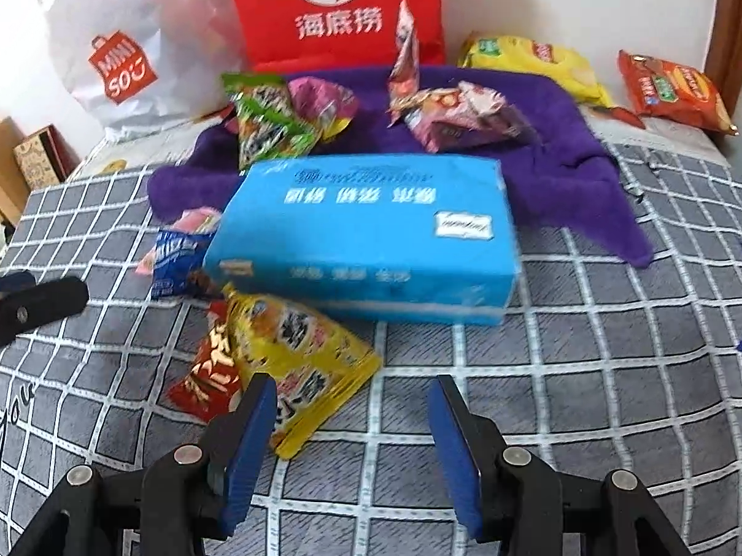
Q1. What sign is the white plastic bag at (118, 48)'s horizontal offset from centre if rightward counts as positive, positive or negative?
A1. negative

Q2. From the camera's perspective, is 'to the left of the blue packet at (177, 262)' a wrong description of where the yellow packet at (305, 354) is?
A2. yes

